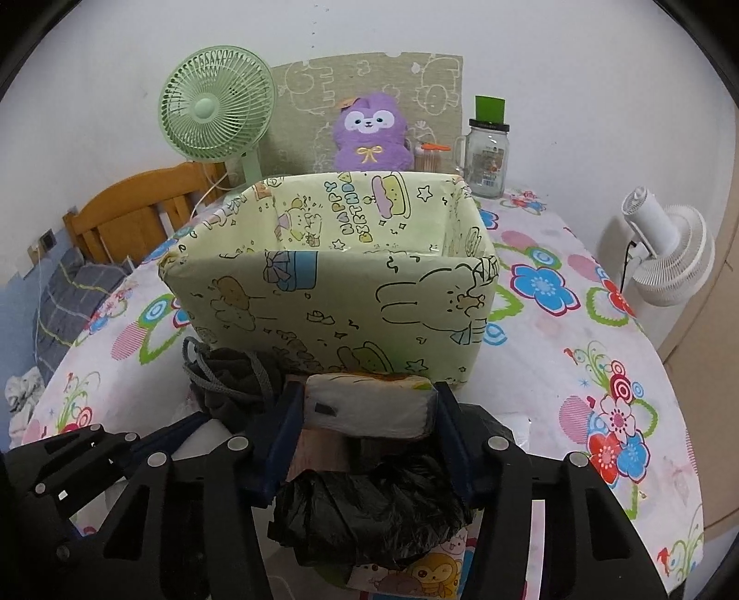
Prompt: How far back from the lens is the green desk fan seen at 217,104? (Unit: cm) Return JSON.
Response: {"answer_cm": 29.6}

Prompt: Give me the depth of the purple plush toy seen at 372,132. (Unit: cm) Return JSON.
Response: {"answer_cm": 42.2}

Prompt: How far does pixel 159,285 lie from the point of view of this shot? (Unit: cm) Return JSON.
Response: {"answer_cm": 30.9}

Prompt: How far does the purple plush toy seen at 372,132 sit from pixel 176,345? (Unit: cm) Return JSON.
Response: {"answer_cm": 44.4}

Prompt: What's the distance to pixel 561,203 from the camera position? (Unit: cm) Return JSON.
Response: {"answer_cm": 53.9}

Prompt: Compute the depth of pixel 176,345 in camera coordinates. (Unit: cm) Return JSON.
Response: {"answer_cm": 22.7}

